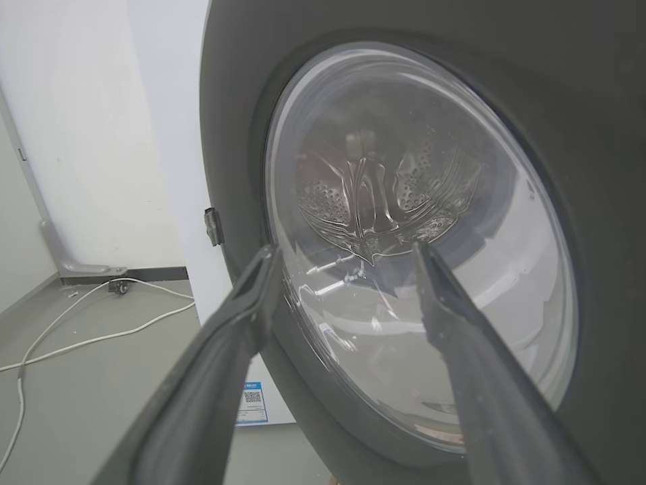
Operator: Work out how far the surface at (3,465) is from the camera's viewpoint. Give it in millimeters. A rough figure will do.
Robot: about 648 mm
Operator: Work out how far the surface at (84,161) is from the camera's viewpoint. Give it in millimeters. A rough figure will do.
Robot: about 1014 mm
Operator: Work out how far the surface at (256,464) is from the camera's viewpoint. Give it in millimeters. A rough figure will do.
Robot: about 612 mm
Operator: Work out how far the surface at (133,349) is from the camera's viewpoint. Give it in millimeters. A rough figure will do.
Robot: about 919 mm
Operator: Work out how far the surface at (134,175) is from the camera's viewpoint. Give it in millimeters. A rough figure will do.
Robot: about 1032 mm
Operator: Work out how far the surface at (112,77) is from the camera's viewpoint. Give it in millimeters. A rough figure will do.
Robot: about 905 mm
